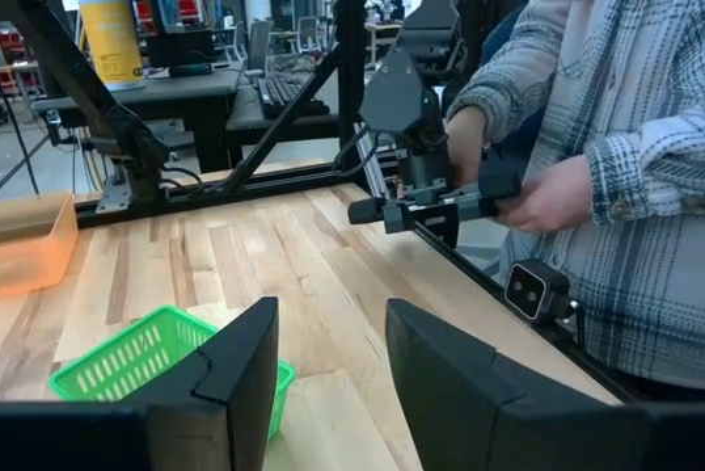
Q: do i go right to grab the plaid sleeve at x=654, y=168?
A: yes
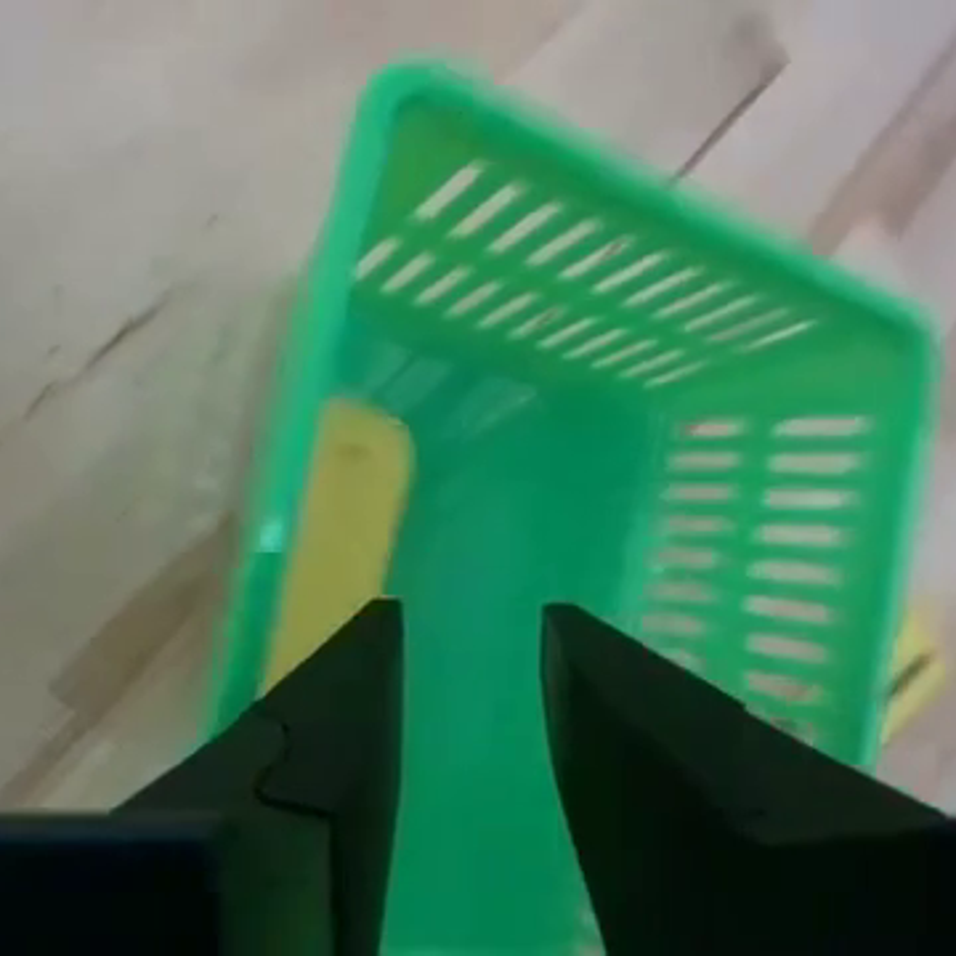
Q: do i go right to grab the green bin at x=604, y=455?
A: yes
